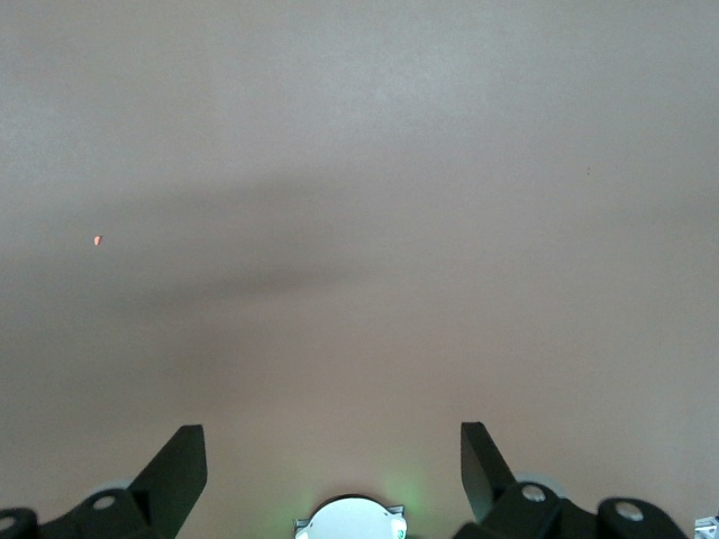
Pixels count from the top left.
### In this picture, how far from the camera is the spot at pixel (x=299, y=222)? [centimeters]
56.9

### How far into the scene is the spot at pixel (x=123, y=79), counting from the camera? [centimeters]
50.2

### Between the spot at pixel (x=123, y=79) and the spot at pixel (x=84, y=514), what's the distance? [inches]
21.1

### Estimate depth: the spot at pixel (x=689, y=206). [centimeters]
60.0

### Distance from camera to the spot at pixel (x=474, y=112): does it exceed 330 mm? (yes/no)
yes

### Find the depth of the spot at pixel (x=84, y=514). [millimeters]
99

